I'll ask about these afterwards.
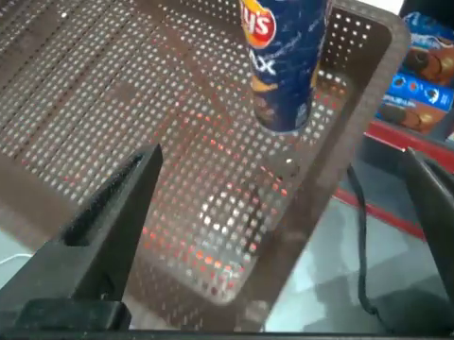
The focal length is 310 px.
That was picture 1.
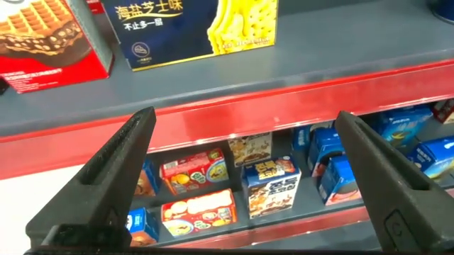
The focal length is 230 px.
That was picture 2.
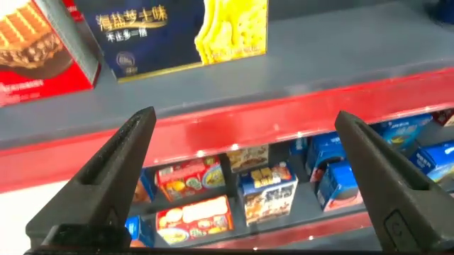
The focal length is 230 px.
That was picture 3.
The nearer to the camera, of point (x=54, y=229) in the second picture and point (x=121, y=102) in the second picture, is point (x=54, y=229) in the second picture.
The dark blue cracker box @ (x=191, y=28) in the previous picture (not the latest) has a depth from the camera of 229 mm.
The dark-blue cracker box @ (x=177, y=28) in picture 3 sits 212 mm from the camera.
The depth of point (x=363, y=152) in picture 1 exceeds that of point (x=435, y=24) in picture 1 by 424 mm.
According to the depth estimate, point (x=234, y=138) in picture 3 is 218 mm from the camera.
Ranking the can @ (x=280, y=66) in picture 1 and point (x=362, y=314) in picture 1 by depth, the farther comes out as point (x=362, y=314) in picture 1.
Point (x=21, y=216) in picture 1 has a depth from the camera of 302 mm.
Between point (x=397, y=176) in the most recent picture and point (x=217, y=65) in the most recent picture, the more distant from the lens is point (x=217, y=65) in the most recent picture.
